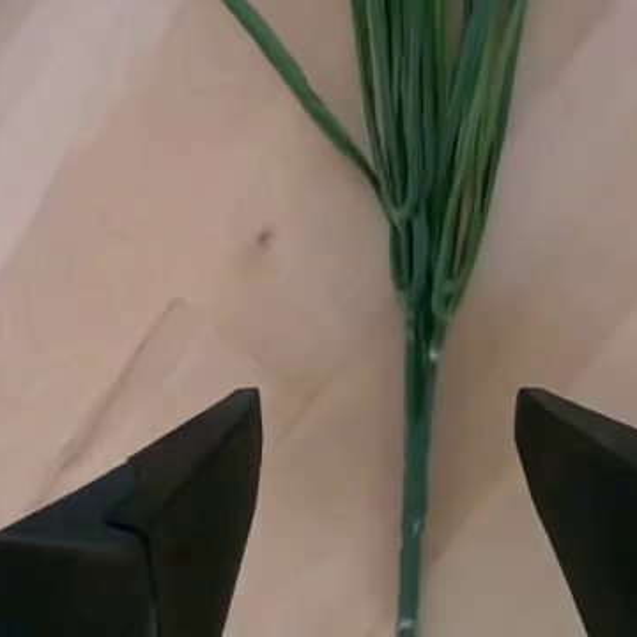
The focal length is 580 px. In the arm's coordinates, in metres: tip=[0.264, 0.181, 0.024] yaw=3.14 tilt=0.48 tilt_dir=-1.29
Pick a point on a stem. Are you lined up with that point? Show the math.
Stem: pixel (422, 356)
Spot straight below the gripper: (397, 416)
Error right in the image ≈ 0.006 m
Error up in the image ≈ 0.014 m
Image right, in the arm's axes = (cos(yaw), sin(yaw)) = (cos(3.14), sin(3.14)) = (-1.000, 0.002)
Image up, in the arm's axes = (-sin(yaw), cos(yaw)) = (-0.002, -1.000)
Move = error right * image right + error up * image up = 0.006 * (-1.000, 0.002) + 0.014 * (-0.002, -1.000) = (-0.006, -0.014) m
Goal = tip + move = (0.264, 0.181) + (-0.006, -0.014) = (0.258, 0.167) m
Distance to move = sqrt((-0.006)^2 + (-0.014)^2) = 0.015 m
Lined up (within 0.02 m)? 0.015 < 0.02, so yes
